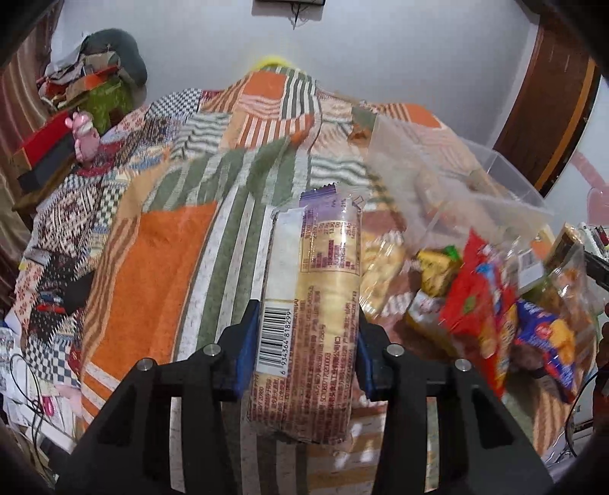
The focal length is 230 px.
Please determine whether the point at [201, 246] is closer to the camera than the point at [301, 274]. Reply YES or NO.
NO

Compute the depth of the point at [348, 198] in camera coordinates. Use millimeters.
101

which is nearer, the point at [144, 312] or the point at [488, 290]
point at [488, 290]

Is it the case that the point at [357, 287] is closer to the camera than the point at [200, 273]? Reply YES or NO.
YES

